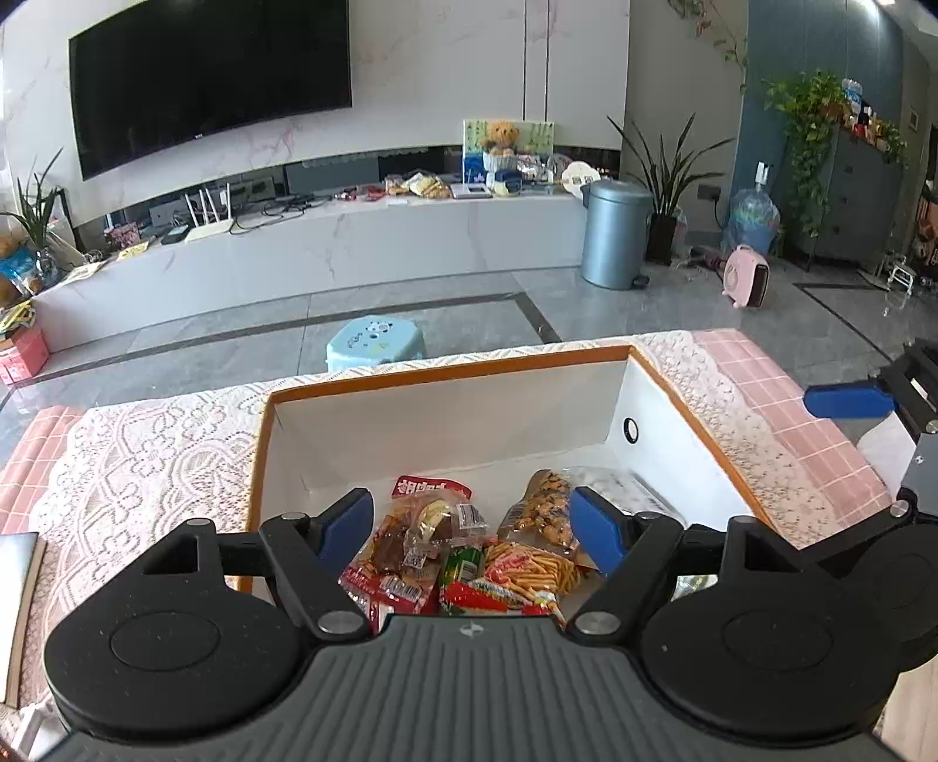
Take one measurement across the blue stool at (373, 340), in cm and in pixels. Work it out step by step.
Physical size ~ 23.2 cm
Edge pixels: (327, 347), (421, 333)
Apparent size = sqrt((421 - 327)**2 + (347 - 333)**2) = 95 px
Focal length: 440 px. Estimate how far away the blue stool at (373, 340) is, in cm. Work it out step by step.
Depth = focal length * physical size / apparent size = 440 * 23.2 / 95 = 107.5 cm
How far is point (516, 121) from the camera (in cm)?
152.3
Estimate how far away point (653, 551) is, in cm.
8.1
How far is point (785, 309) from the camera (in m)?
1.559
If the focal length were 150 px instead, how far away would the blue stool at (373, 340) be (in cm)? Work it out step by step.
Depth = focal length * physical size / apparent size = 150 * 23.2 / 95 = 36.6 cm
